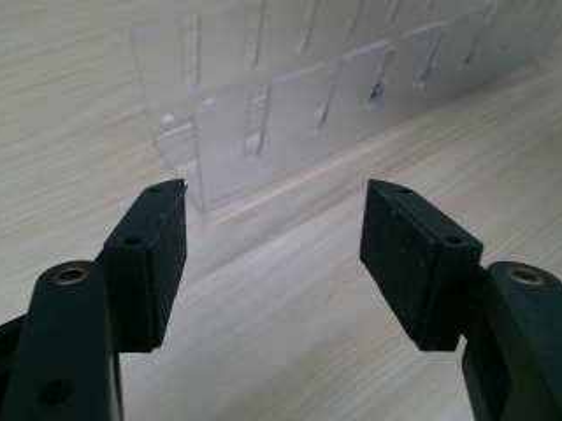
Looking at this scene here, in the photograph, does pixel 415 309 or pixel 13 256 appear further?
pixel 13 256

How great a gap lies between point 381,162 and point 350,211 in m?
0.045

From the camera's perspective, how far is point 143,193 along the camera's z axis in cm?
9.5

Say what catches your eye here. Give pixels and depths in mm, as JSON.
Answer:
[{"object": "rack", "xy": [318, 97], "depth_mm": 185}]

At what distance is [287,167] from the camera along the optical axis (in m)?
0.217

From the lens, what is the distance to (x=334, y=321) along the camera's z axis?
0.580 ft

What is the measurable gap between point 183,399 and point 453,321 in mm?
113

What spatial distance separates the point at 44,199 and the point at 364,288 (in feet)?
0.573

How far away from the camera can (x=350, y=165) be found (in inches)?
9.24

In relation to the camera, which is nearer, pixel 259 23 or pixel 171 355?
pixel 171 355

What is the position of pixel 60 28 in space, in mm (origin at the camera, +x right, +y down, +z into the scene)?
(-177, -147, 290)

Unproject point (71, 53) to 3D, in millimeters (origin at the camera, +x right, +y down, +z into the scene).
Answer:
(-158, -119, 272)

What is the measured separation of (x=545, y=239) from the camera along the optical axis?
211mm

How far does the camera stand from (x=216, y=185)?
0.611 feet

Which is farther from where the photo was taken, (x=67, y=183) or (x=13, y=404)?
(x=67, y=183)

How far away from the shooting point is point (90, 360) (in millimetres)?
50

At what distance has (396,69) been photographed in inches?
8.22

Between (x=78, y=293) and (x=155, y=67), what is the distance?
162 millimetres
